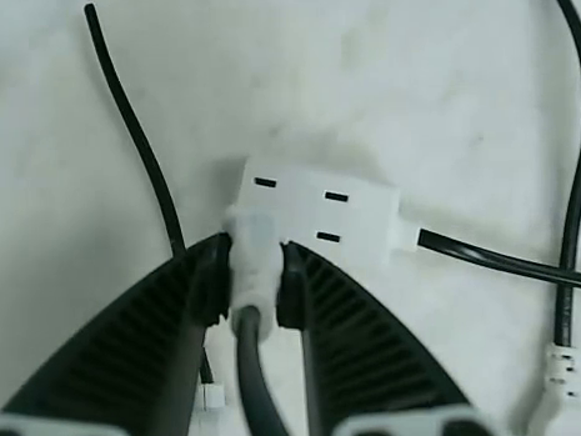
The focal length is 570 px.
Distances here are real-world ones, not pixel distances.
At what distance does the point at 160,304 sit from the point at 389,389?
4.5cm

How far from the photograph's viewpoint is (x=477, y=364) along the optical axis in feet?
0.627

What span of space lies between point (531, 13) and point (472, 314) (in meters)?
0.105

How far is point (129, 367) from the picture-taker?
9.1 centimetres

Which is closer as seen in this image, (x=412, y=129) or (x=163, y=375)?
(x=163, y=375)

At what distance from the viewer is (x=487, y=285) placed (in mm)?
192

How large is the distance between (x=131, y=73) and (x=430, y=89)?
0.349ft

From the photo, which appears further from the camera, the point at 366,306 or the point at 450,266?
the point at 450,266

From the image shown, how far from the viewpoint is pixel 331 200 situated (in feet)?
0.601

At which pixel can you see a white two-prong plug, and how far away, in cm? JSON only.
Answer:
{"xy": [253, 269], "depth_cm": 12.2}

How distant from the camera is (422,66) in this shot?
197 millimetres

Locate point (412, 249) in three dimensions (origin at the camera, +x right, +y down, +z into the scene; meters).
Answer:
(0.040, 0.010, 0.190)

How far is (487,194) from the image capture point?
0.637ft

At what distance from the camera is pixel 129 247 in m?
0.195

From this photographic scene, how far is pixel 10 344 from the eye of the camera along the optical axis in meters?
0.193

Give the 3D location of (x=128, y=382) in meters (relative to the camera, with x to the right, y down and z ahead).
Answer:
(-0.025, 0.025, 0.088)

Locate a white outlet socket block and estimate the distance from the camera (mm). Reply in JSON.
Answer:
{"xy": [319, 216], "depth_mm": 183}

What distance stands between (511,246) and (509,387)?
0.045 meters
